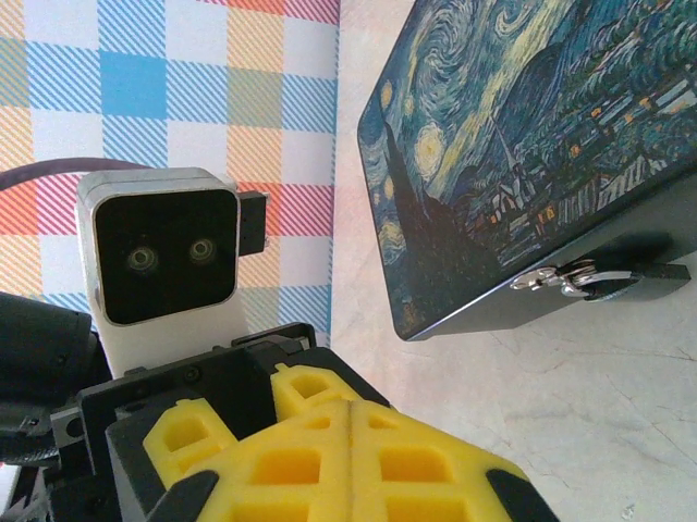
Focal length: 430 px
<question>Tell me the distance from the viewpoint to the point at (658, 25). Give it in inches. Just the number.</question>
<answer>4.7</answer>
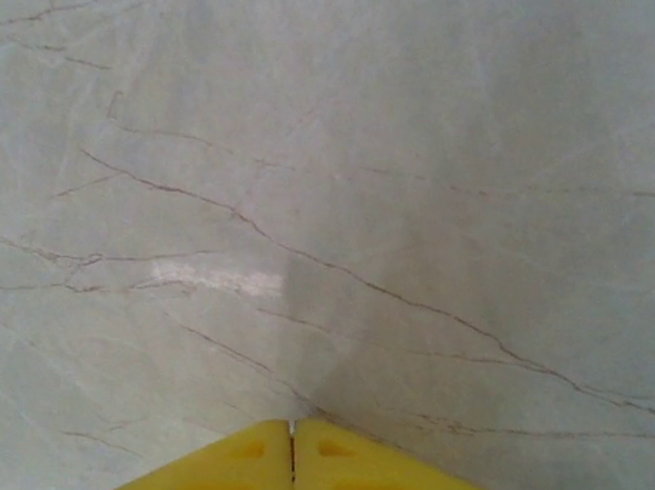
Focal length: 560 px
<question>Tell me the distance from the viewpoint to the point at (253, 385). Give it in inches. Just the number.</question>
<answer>3.8</answer>
